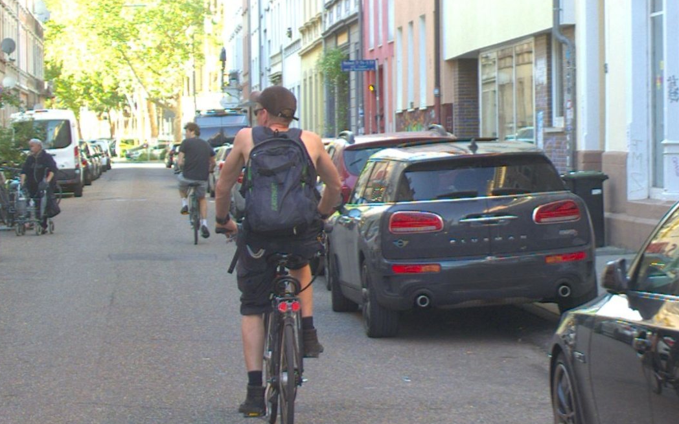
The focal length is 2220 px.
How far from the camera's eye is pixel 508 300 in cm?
1671

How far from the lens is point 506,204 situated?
54.4ft

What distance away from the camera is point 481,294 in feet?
54.2

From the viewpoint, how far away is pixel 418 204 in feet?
54.6

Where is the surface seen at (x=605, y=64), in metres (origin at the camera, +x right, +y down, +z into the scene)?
(3.45, -1.90, 28.77)

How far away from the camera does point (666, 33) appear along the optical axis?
85.8 ft

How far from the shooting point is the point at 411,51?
50861 millimetres

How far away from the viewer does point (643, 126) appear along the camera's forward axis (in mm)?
26522

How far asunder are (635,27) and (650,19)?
82 centimetres

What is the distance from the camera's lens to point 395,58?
51821 millimetres

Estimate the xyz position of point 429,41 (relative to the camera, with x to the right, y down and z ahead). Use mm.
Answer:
(1869, -3513, 45941)

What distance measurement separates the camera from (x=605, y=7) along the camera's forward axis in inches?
1132

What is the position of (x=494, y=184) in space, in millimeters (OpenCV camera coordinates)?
(1163, -204, 16728)
